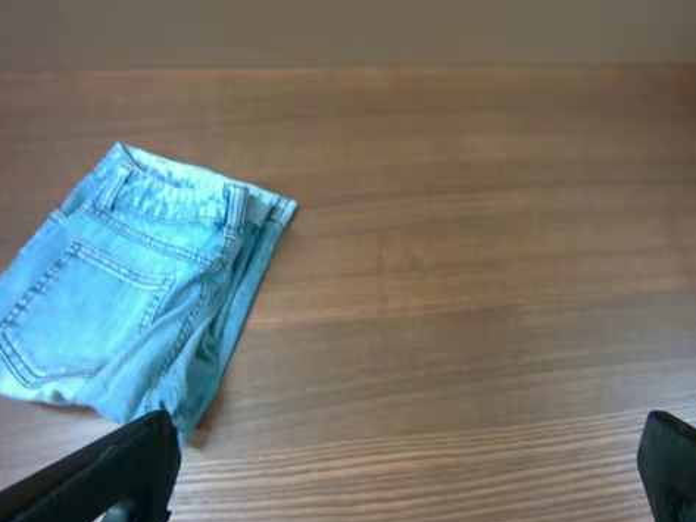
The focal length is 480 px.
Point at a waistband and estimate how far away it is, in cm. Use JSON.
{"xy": [168, 190], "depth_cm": 47.9}
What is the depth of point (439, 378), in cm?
47.4
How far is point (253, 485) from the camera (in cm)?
40.9
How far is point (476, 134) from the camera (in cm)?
63.3
